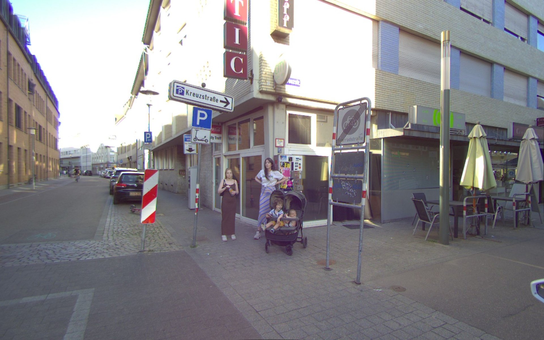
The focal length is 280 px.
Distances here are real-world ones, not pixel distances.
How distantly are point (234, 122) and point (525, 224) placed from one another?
29.6 ft

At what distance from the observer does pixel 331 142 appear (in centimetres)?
454

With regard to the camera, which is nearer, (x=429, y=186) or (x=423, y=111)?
(x=423, y=111)

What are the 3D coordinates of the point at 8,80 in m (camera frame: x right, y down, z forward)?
(-22.30, -7.35, 23.41)

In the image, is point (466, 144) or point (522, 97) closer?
point (466, 144)

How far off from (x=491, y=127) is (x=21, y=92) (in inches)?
1480

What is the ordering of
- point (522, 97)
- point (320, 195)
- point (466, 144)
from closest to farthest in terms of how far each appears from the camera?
point (320, 195) < point (466, 144) < point (522, 97)

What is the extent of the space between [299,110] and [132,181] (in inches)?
171

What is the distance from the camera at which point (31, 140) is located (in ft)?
103

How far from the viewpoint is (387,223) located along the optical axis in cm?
791

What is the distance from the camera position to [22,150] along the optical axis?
2753 cm

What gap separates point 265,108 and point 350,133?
10.2 ft

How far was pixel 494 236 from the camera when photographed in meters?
6.54

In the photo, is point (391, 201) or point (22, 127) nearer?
point (391, 201)

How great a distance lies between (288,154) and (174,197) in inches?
389

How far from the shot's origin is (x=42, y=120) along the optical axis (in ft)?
131

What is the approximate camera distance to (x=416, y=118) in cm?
790

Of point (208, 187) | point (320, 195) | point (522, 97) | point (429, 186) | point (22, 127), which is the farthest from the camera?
point (22, 127)

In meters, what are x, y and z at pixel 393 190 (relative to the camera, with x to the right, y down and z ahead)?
(3.64, 0.54, 8.53)

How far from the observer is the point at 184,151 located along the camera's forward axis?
36.1ft

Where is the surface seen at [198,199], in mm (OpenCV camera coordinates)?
(-3069, 1051, 11304)

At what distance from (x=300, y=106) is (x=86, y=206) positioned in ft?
30.2

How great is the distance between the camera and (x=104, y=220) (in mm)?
8165
